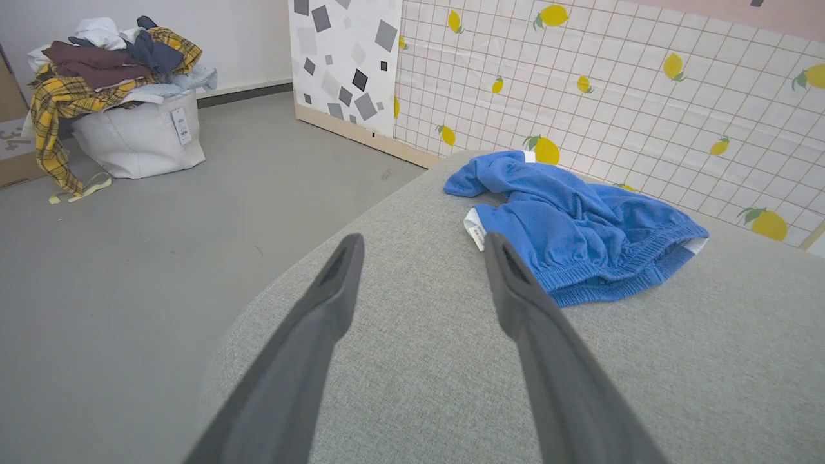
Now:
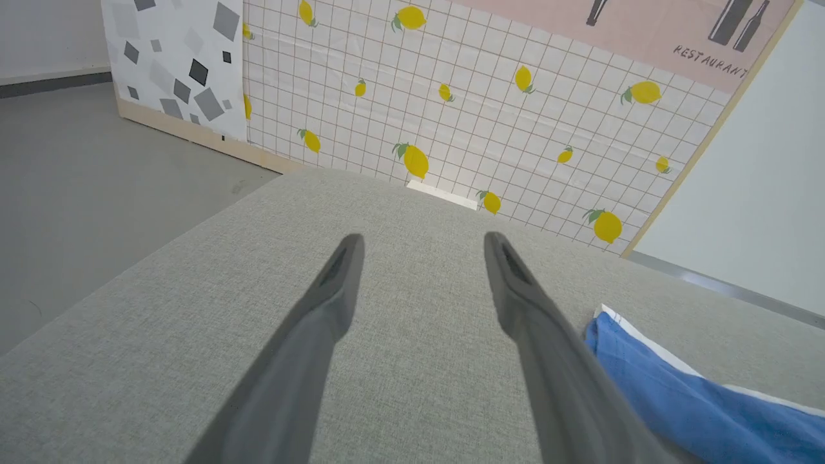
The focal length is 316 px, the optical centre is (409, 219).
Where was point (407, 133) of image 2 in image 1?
[540, 125]
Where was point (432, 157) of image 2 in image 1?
[564, 149]
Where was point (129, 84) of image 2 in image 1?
[305, 92]
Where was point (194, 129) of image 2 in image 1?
[351, 128]
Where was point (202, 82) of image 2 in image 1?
[362, 88]
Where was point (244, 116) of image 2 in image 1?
[393, 115]
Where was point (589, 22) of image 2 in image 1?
[754, 3]
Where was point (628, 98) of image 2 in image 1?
[801, 83]
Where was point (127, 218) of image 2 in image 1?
[309, 194]
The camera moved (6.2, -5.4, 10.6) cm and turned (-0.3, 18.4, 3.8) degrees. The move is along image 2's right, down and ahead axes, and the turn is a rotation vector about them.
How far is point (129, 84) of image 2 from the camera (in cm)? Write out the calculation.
In image 1: (305, 92)
Lens distortion: too large to triangulate
Estimated depth ≈ 105.6 cm
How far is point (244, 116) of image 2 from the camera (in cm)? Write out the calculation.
In image 1: (393, 115)
Lens distortion: small
With the camera's turn undone = (393, 115) rotated by (0.3, -18.4, -3.8) degrees = (278, 110)
Disparity in x = 278 − 244 = 34 px
Pixels from centre = 278 − 409 = -131 px
Depth = (focal length × move right − pixels from centre × move ahead) ÷ disparity = (316 × 6.2 − (-131) × 10.6) ÷ 34 = (1959.2 − (-1388.6)) ÷ 34 = 3347.8 ÷ 34 = 98.5 cm
